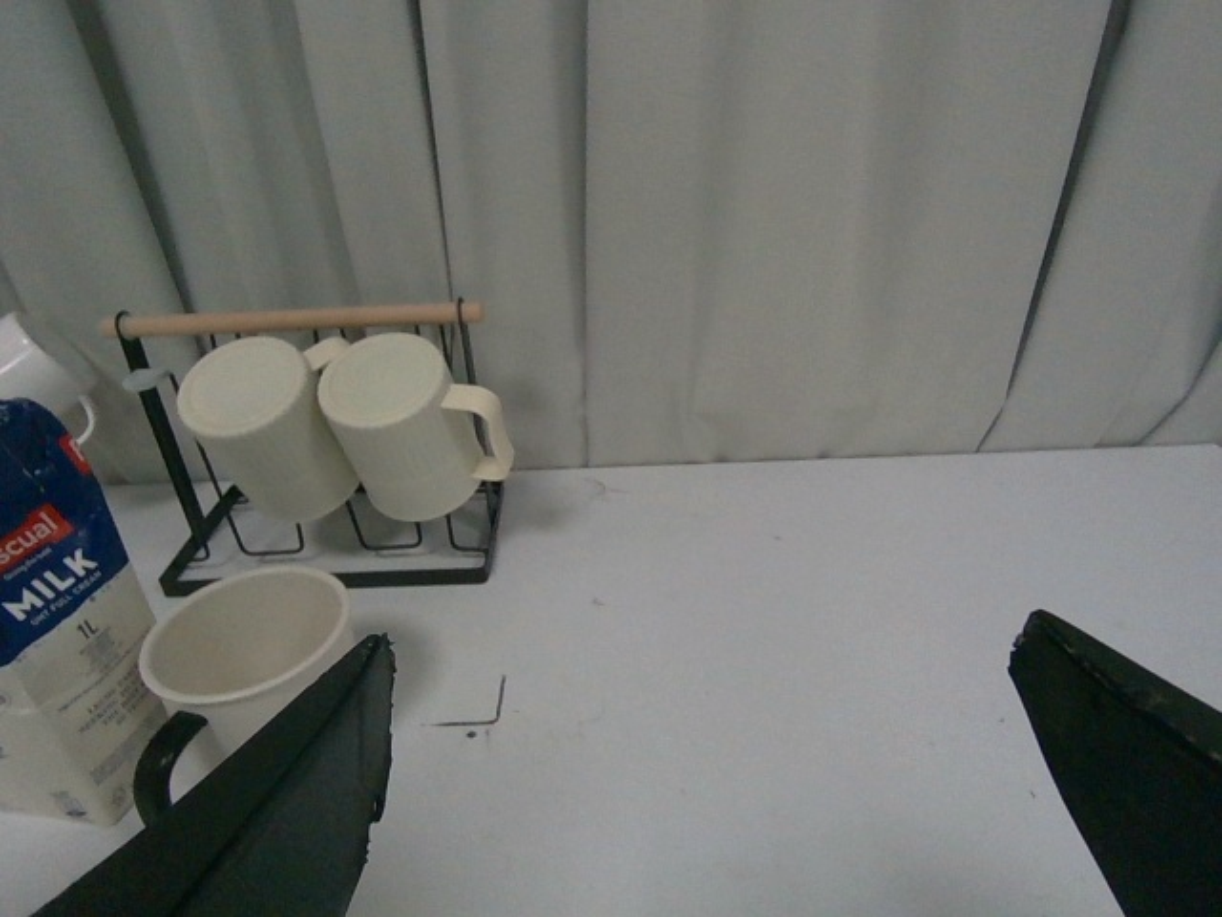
I'm curious, is the cup wider than 20 centimetres?
No.
Imagine sliding the cup at pixel [396, 411] to where the small white mug at pixel [249, 400] is: how far left/right, up/down and forward/back does it go, by the camera's axes? (Unit: cm) No need to be exact.
8 centimetres left / 1 centimetre up / 0 centimetres forward.
